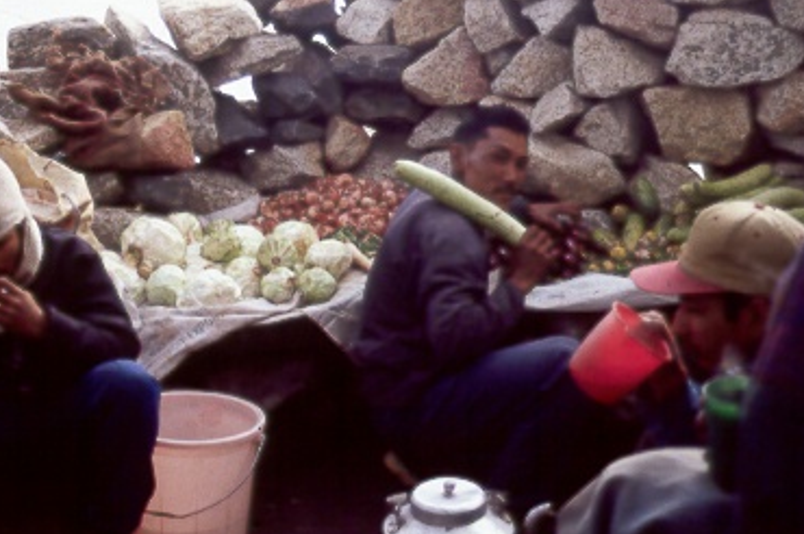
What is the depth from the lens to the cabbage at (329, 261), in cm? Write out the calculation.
Edge pixels: (309, 247), (352, 266)
Physical size across the view ≈ 19.5 cm
Size in pixels = √((352 − 309)² + (266 − 247)²) = 47 px
Focal length ≈ 1110 px
Distance = focal length × physical size / size in pixels = 1110 × 19.5 / 47 = 460.5 cm
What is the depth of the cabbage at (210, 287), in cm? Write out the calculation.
Edge pixels: (182, 289), (241, 289)
Physical size across the view ≈ 23.7 cm
Size in pixels = 241 − 182 = 59 px
Distance = focal length × physical size / size in pixels = 1110 × 23.7 / 59 = 445.9 cm
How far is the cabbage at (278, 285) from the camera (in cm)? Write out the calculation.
Edge pixels: (259, 285), (296, 285)
Physical size across the view ≈ 15.0 cm
Size in pixels = 296 − 259 = 37 px
Distance = focal length × physical size / size in pixels = 1110 × 15.0 / 37 = 450.0 cm
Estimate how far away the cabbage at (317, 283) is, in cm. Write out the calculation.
Edge pixels: (296, 285), (338, 285)
Physical size across the view ≈ 16.4 cm
Size in pixels = 338 − 296 = 42 px
Distance = focal length × physical size / size in pixels = 1110 × 16.4 / 42 = 433.4 cm
